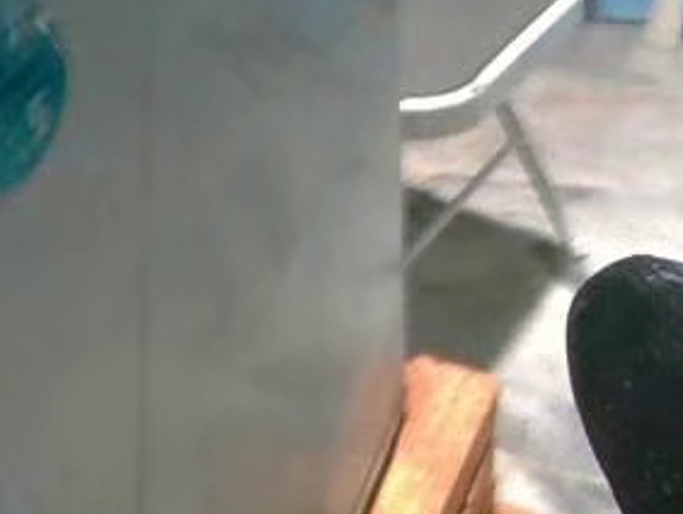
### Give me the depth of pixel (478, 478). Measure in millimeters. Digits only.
905

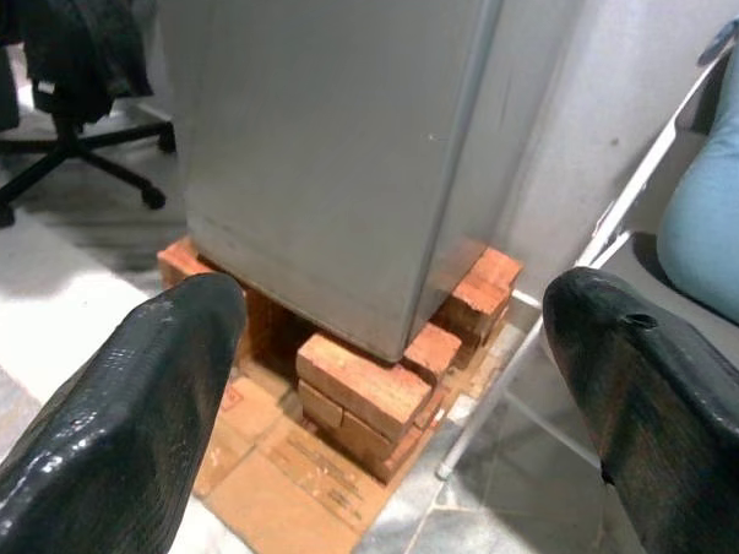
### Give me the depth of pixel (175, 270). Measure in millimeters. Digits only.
878

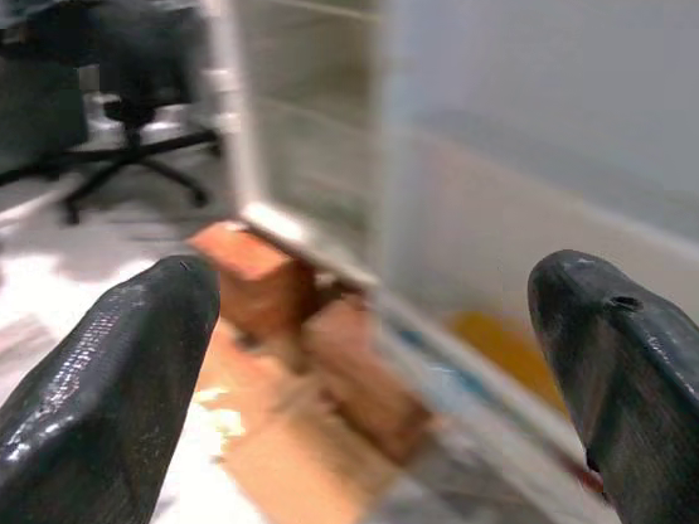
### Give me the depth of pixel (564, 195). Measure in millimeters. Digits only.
407

